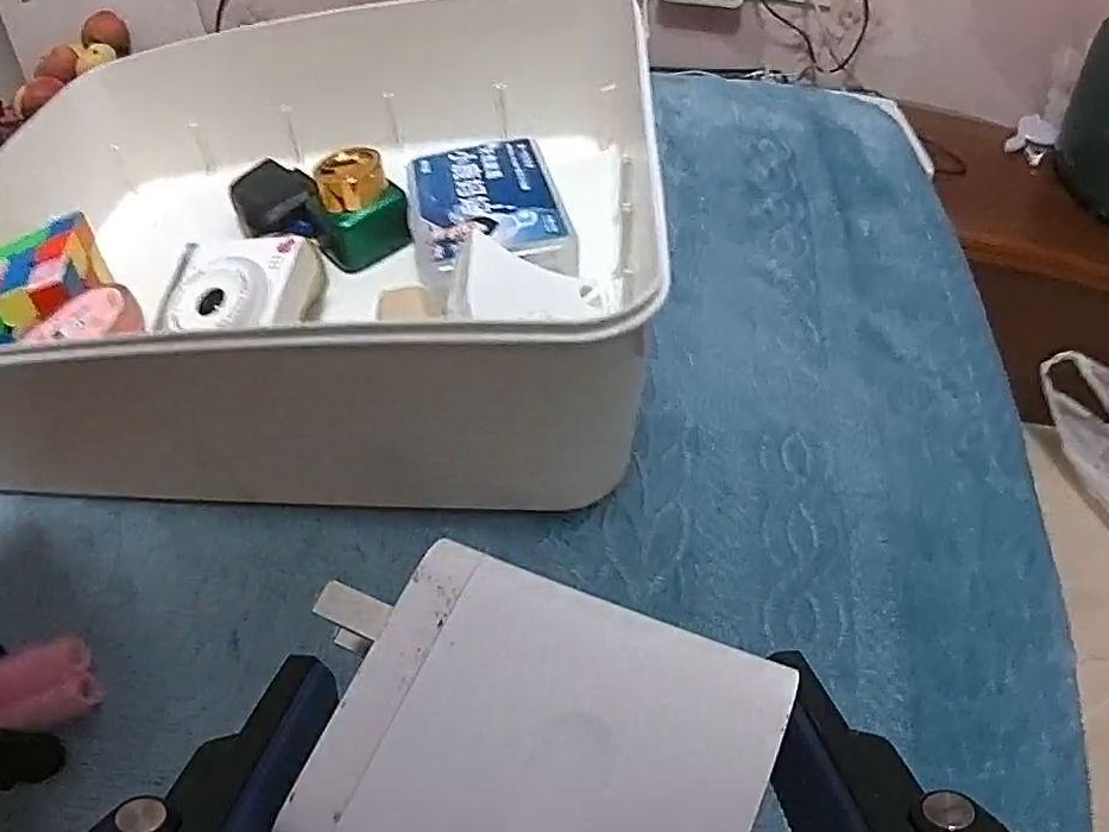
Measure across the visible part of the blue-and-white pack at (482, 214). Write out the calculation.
Actual size ≈ 5.6 cm
Edge pixels: (411, 225), (559, 204)
Apparent size = √((559 - 411)² + (225 - 204)²) = 149 px
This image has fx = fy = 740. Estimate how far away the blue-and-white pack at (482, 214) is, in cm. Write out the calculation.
Depth = focal length × actual size / apparent size = 740 × 5.6 / 149 = 27.8 cm
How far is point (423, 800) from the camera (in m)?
0.081
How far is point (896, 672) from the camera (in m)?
0.184
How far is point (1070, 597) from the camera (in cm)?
86.2
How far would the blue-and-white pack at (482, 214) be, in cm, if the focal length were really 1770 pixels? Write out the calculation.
Depth = focal length × actual size / apparent size = 1770 × 5.6 / 149 = 66.5 cm
